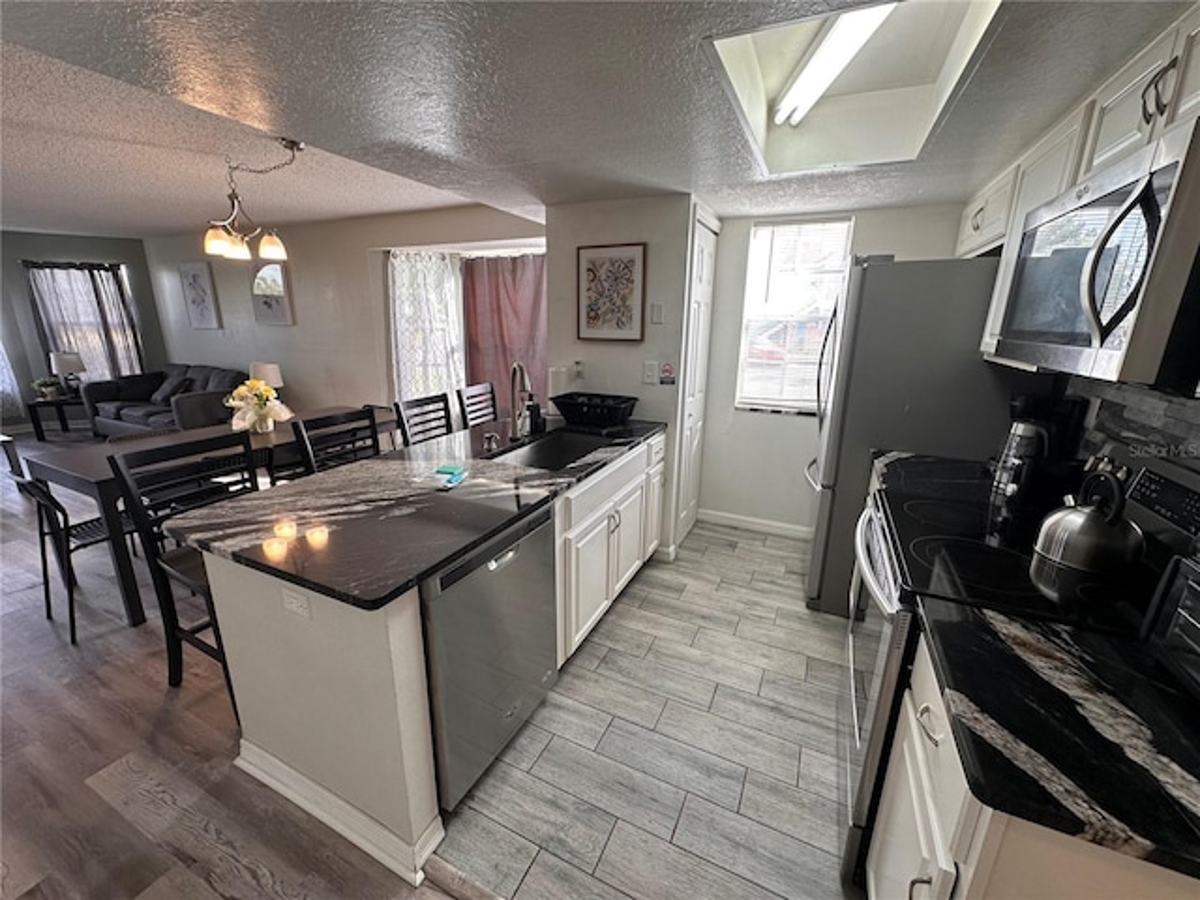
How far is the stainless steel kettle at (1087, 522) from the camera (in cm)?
106.1
